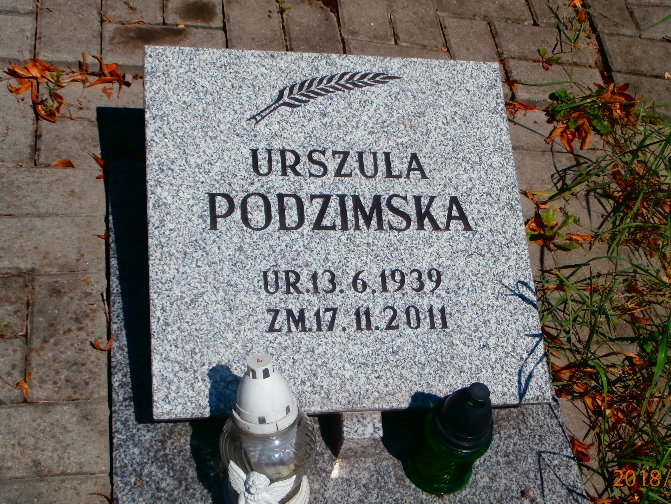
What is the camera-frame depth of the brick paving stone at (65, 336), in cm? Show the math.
Opposite edges: (66, 273), (65, 400)
Physical size across the view ~ 17.0 cm
Size in pixels = sqrt((66 - 65)**2 + (400 - 273)**2) = 127 px
Focal length ~ 1060 px
Distance = focal length * physical size / size in pixels = 1060 * 17.0 / 127 = 141.9 cm
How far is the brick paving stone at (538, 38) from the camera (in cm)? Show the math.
Opposite edges: (495, 39), (590, 49)
Physical size across the view ~ 18.7 cm
Size in pixels = sqrt((590 - 495)**2 + (49 - 39)**2) = 96 px
Distance = focal length * physical size / size in pixels = 1060 * 18.7 / 96 = 206.5 cm
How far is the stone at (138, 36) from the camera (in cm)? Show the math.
Opposite edges: (103, 40), (225, 46)
Physical size across the view ~ 20.4 cm
Size in pixels = sqrt((225 - 103)**2 + (46 - 40)**2) = 122 px
Distance = focal length * physical size / size in pixels = 1060 * 20.4 / 122 = 177.2 cm
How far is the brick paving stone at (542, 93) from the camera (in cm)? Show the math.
Opposite edges: (507, 72), (602, 82)
Physical size across the view ~ 18.3 cm
Size in pixels = sqrt((602 - 507)**2 + (82 - 72)**2) = 96 px
Distance = focal length * physical size / size in pixels = 1060 * 18.3 / 96 = 202.1 cm
